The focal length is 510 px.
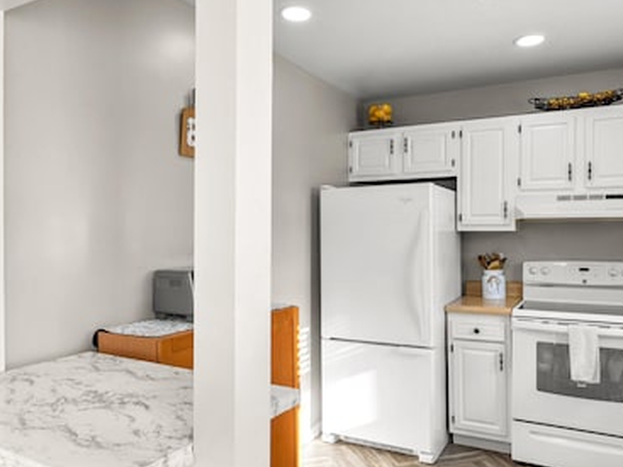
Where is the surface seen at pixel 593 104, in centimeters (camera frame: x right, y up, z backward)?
(176, 81, -315)

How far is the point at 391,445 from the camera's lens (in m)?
3.19

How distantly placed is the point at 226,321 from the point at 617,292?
122 inches

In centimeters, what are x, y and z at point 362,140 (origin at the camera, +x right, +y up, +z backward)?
(38, 69, -379)

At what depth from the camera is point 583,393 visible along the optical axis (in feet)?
9.28

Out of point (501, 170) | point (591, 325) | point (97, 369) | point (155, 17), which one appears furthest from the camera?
point (501, 170)

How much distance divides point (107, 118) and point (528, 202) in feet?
8.34

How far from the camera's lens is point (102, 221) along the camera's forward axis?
2.08 metres

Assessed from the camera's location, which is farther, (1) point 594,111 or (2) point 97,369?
(1) point 594,111

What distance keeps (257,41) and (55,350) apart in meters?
1.41

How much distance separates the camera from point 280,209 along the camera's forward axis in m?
3.11

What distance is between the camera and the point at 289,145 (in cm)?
318

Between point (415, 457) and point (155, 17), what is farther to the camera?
point (415, 457)

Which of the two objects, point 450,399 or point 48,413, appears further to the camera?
point 450,399

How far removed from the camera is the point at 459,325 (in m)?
3.24

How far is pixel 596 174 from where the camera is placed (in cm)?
309

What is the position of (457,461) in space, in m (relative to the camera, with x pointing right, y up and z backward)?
(0.90, -1.39, -3.11)

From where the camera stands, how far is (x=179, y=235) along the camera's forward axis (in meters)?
2.44

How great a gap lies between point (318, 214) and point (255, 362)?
2501mm

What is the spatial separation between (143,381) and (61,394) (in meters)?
0.22

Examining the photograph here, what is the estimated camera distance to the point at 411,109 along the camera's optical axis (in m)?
4.01

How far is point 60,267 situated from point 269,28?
1.28m

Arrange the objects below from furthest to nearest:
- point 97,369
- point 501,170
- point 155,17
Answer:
point 501,170, point 155,17, point 97,369
